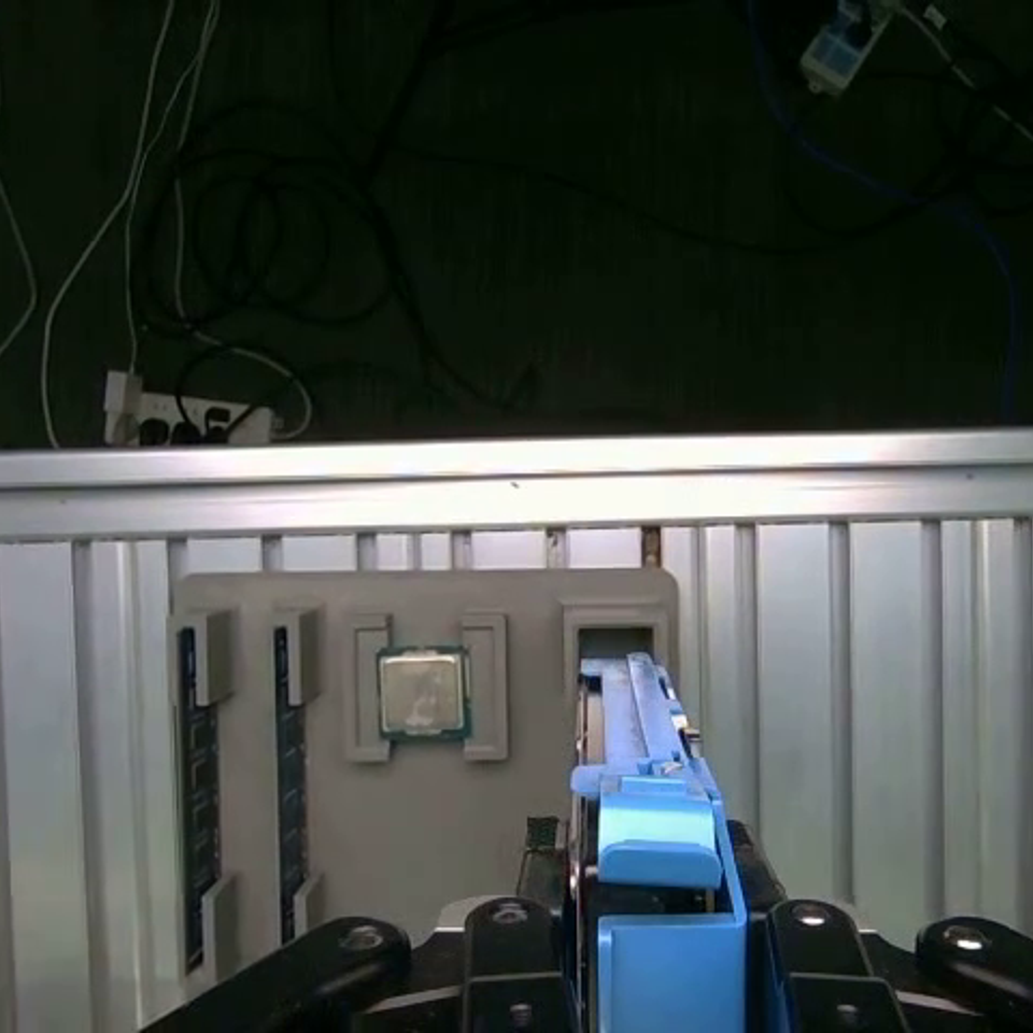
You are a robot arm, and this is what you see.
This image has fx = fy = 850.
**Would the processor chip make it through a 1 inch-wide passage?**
no

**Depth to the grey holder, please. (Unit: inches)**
13.8

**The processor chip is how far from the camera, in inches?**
13.4

